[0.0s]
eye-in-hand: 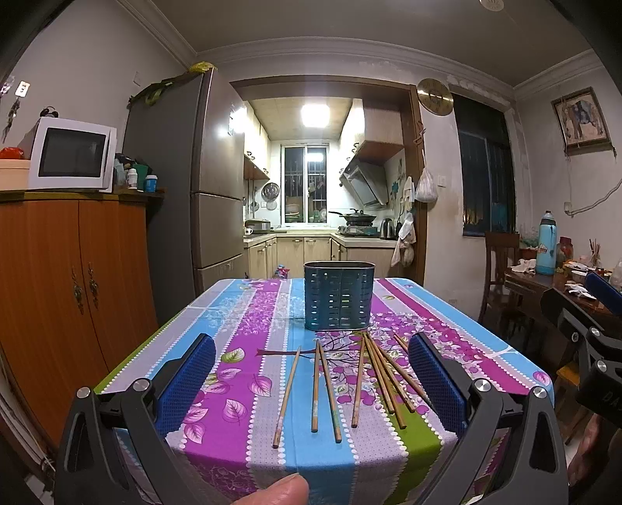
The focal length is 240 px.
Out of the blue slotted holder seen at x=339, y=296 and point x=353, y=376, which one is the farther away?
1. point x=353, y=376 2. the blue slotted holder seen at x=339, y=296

2. the blue slotted holder seen at x=339, y=296

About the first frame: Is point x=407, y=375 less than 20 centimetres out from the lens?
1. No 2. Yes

1. No

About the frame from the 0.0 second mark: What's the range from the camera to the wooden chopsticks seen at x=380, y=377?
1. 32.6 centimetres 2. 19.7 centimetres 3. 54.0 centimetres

1. 32.6 centimetres

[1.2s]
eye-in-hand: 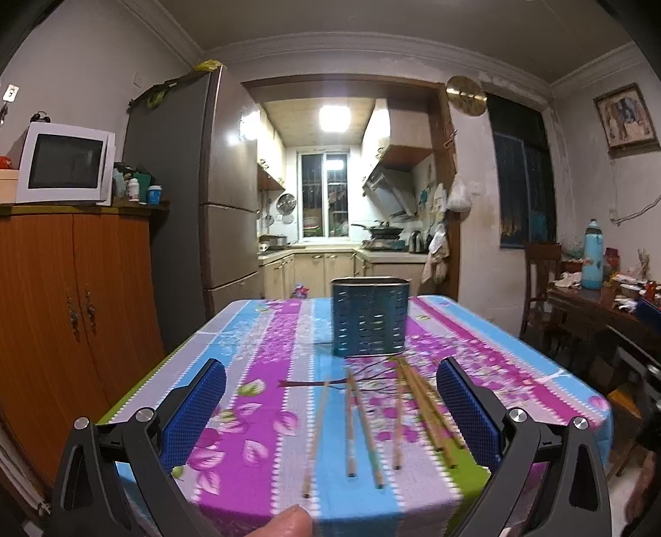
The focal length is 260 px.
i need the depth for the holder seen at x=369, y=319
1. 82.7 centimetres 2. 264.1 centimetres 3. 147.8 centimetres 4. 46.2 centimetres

4. 46.2 centimetres

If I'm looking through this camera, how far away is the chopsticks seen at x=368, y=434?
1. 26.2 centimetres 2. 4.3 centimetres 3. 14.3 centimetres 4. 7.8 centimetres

1. 26.2 centimetres

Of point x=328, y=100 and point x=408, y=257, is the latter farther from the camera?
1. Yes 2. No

2. No

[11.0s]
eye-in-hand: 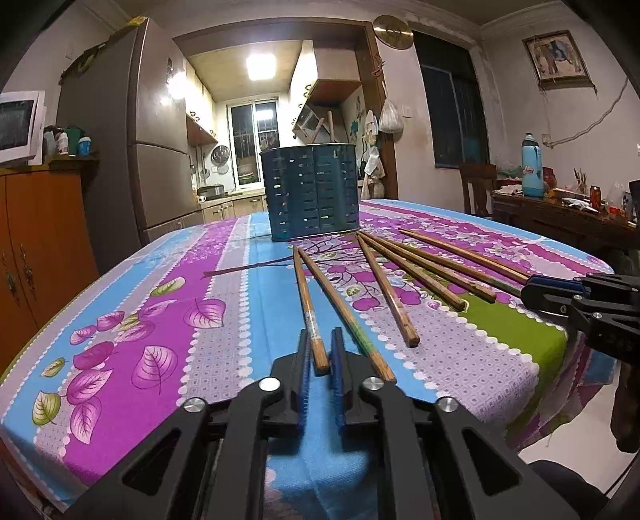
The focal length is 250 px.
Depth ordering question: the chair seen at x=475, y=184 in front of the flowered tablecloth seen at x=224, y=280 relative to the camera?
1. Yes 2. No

2. No

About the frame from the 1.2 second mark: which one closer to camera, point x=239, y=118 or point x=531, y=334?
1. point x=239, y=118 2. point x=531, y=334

1. point x=239, y=118

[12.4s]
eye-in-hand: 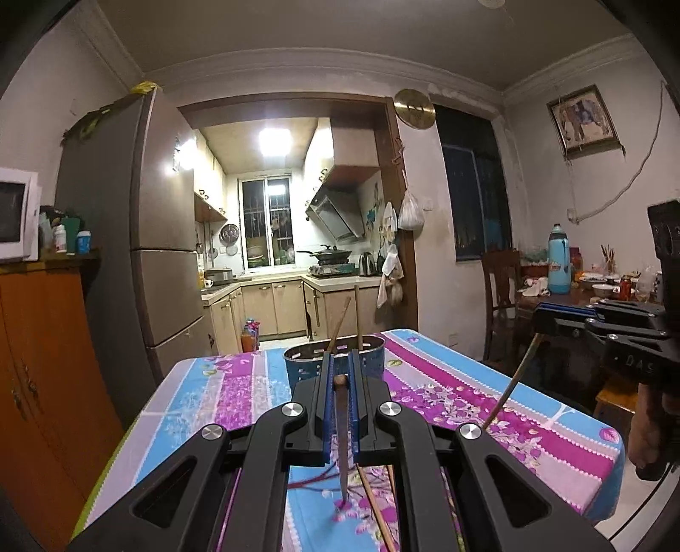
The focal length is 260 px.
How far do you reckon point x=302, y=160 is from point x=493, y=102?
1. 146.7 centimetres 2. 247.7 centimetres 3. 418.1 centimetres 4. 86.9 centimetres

2. 247.7 centimetres

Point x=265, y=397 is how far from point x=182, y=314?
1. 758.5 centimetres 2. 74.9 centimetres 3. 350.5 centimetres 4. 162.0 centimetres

2. 74.9 centimetres

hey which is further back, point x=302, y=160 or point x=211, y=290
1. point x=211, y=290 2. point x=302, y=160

2. point x=302, y=160

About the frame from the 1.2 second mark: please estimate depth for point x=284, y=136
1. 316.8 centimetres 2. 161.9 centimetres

1. 316.8 centimetres

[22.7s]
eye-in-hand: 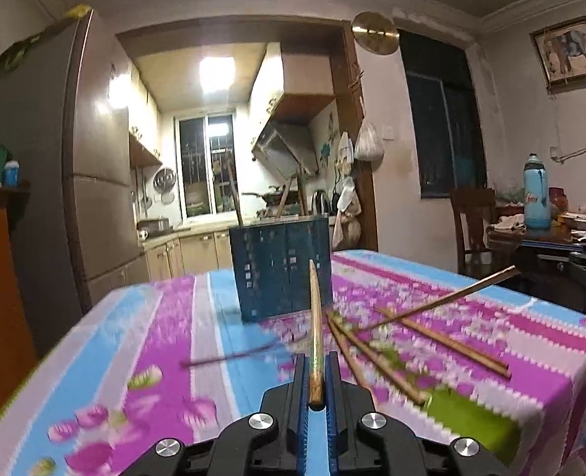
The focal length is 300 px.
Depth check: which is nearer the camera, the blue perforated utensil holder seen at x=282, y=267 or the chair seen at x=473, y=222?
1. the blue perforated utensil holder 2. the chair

1. the blue perforated utensil holder

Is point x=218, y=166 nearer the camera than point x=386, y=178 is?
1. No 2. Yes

1. No

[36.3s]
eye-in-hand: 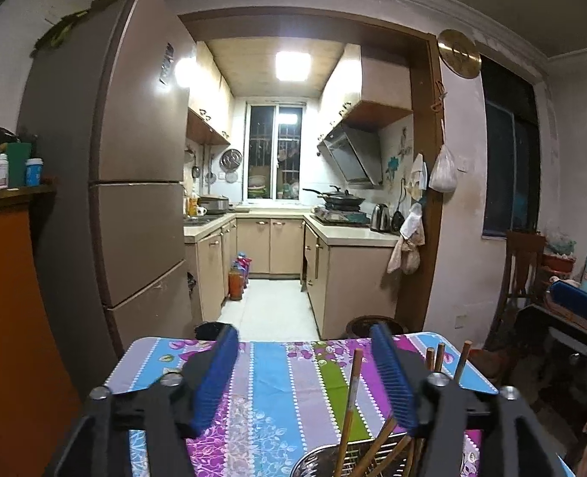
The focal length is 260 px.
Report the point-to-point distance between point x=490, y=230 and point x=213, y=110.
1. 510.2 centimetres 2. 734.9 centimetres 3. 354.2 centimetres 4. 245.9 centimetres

4. 245.9 centimetres

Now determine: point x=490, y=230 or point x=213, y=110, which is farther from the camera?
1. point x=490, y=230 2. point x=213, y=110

2. point x=213, y=110

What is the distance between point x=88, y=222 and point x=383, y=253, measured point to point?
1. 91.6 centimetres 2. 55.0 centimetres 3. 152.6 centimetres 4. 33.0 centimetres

3. 152.6 centimetres

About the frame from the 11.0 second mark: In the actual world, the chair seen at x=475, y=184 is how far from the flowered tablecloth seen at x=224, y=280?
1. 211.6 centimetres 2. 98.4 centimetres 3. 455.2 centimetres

1. 211.6 centimetres

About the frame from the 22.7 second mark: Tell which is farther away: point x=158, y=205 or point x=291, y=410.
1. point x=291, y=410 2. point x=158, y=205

2. point x=158, y=205

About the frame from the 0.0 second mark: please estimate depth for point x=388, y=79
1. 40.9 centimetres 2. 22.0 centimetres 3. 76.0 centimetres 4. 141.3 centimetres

4. 141.3 centimetres

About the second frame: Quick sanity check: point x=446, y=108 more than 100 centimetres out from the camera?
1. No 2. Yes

2. Yes

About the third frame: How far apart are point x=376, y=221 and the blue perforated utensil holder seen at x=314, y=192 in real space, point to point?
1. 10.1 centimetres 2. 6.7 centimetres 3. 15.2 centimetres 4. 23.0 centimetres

3. 15.2 centimetres

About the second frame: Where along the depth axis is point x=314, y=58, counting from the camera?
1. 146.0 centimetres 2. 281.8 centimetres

1. 146.0 centimetres

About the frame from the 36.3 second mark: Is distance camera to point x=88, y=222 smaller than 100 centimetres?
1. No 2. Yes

2. Yes

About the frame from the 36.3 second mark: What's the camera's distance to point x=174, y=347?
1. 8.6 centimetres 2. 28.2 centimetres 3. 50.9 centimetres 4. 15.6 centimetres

3. 50.9 centimetres

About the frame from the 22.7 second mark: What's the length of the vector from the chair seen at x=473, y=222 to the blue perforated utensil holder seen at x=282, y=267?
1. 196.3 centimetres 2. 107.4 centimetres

1. 196.3 centimetres

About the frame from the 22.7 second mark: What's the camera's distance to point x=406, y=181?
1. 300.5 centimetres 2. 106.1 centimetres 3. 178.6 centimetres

3. 178.6 centimetres

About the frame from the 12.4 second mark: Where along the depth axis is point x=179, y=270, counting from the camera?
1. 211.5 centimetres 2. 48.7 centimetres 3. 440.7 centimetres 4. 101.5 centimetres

4. 101.5 centimetres

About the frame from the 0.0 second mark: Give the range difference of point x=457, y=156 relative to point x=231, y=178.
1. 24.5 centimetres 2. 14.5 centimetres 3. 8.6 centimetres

1. 24.5 centimetres

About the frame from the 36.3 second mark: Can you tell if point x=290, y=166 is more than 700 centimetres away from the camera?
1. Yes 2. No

2. No

